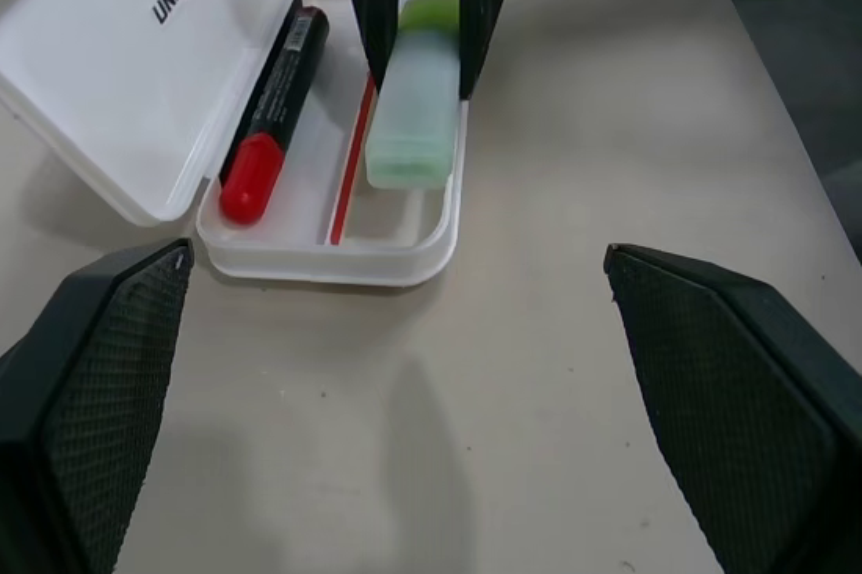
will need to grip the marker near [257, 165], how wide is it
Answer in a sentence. The marker near [257, 165] has a width of 16 mm.
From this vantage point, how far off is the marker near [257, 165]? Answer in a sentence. Looking through the camera, the marker near [257, 165] is about 224 mm away.
